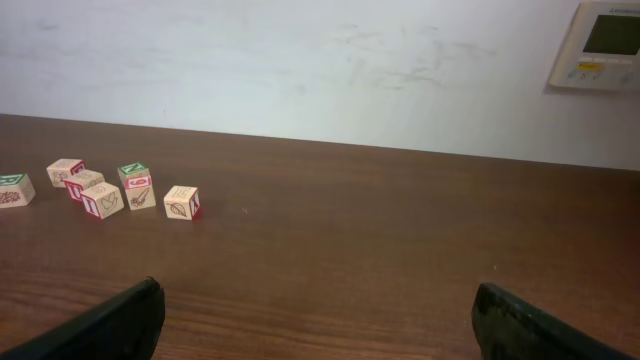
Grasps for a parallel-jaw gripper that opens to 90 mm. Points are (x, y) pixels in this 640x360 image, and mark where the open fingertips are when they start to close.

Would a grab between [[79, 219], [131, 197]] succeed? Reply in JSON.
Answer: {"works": false, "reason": "blocked"}

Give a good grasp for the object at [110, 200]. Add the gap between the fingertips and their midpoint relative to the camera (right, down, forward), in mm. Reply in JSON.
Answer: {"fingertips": [[80, 207], [115, 213]], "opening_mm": 49, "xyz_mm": [-266, 38, 390]}

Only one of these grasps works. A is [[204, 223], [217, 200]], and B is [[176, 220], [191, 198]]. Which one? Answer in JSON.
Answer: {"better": "B", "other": "misses"}

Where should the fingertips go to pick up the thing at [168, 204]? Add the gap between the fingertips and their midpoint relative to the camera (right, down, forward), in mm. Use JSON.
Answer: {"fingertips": [[160, 204], [207, 213]], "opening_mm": 65, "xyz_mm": [-166, 38, 403]}

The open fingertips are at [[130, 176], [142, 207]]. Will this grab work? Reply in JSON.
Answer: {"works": true}

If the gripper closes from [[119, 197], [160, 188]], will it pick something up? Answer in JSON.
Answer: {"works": true}

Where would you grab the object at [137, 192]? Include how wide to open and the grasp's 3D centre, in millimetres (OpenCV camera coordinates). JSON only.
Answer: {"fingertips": [[117, 195], [160, 185]], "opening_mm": 53, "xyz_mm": [-237, 15, 432]}

